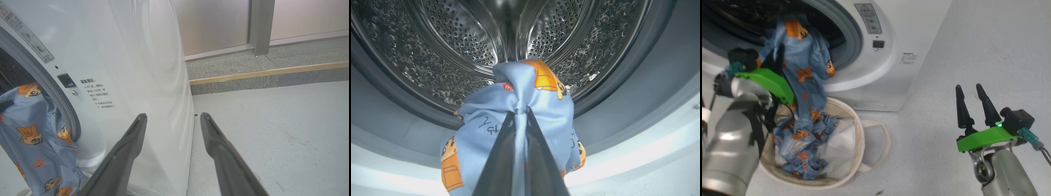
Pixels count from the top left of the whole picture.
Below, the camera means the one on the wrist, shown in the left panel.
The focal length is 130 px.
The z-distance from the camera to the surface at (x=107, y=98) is 7.3 inches.
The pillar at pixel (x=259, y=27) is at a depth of 33.4 inches.
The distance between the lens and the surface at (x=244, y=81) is 32.6 inches.
